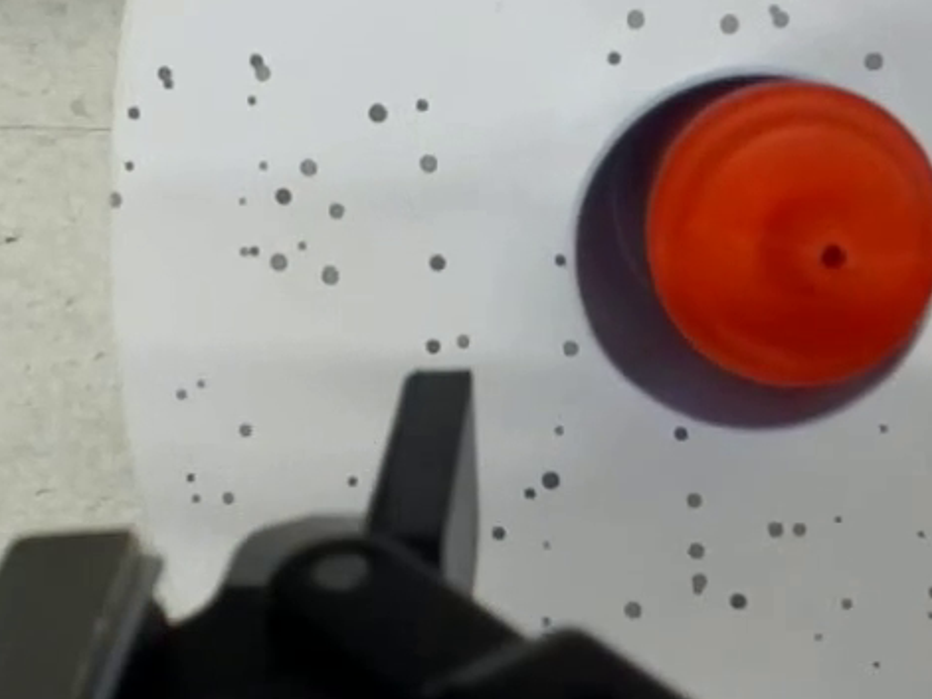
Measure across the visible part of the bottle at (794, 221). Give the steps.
Real size ≈ 3.4 cm
Endpoints: (785, 391), (803, 79)
Apparent size = √((803 − 785)² + (391 − 79)²) = 313 px
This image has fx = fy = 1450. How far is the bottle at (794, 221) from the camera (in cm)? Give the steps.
Depth = focal length × real size / apparent size = 1450 × 3.4 / 313 = 15.8 cm
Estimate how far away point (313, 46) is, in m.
0.25
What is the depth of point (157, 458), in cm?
26.2
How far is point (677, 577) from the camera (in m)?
0.26
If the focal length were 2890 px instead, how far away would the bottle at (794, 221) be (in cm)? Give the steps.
Depth = focal length × real size / apparent size = 2890 × 3.4 / 313 = 31.4 cm
